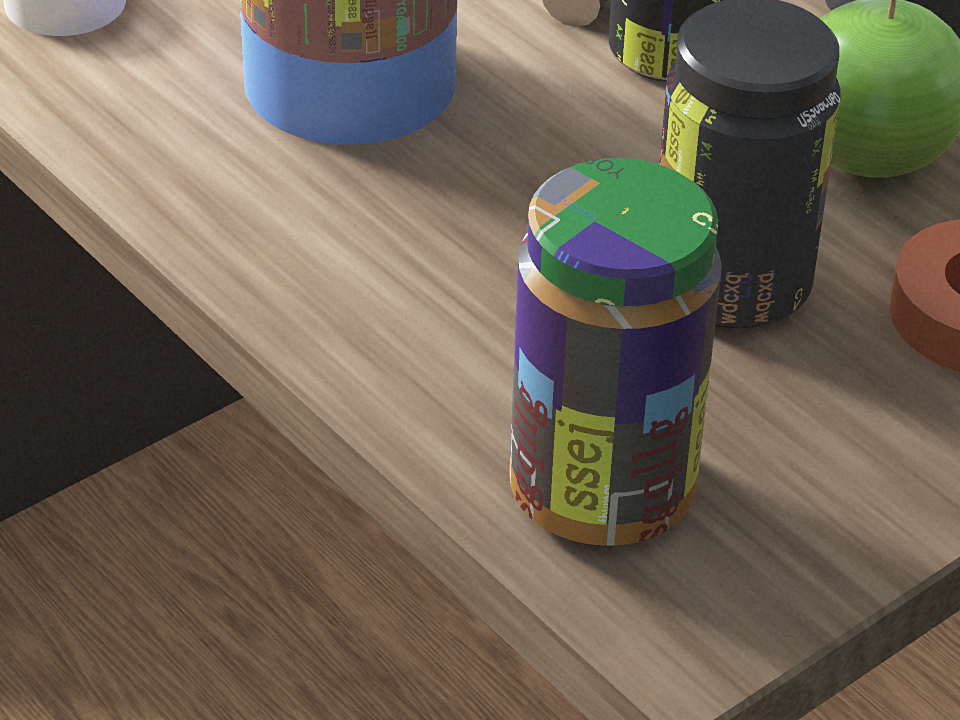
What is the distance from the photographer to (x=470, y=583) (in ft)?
2.733

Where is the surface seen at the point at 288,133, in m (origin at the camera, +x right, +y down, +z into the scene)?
(-0.077, -0.092, 0.992)

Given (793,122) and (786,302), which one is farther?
(786,302)

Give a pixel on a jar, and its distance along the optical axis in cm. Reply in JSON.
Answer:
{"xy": [756, 145], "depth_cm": 84.5}

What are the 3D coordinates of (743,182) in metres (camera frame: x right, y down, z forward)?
(0.092, -0.062, 0.856)

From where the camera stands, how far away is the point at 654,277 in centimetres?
74.4

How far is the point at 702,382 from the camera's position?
31.14 inches

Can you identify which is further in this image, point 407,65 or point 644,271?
point 407,65

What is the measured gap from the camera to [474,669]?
193.5cm

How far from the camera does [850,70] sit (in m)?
0.936

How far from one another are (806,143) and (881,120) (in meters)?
0.095

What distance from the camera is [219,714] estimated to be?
6.221ft

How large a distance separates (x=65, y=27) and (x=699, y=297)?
0.387 metres

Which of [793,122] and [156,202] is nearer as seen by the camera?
[793,122]

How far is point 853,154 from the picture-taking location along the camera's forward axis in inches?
37.35

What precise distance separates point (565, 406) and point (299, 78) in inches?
9.77

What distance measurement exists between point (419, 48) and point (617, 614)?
274 millimetres

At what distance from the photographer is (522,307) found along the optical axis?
77.6 centimetres
